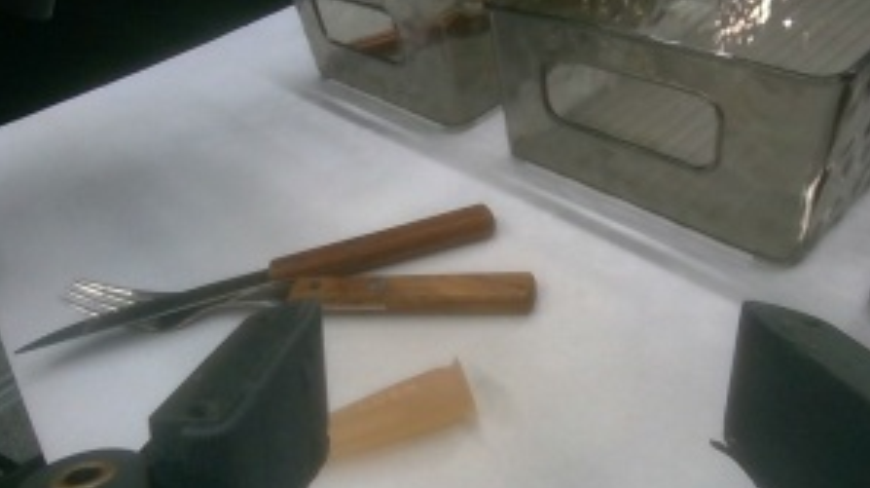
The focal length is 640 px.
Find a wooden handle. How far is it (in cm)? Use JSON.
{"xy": [462, 226], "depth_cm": 27.3}
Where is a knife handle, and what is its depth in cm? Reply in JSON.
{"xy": [451, 293], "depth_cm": 24.2}
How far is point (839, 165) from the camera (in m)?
0.215
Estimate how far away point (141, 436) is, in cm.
23.1
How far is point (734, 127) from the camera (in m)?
0.214
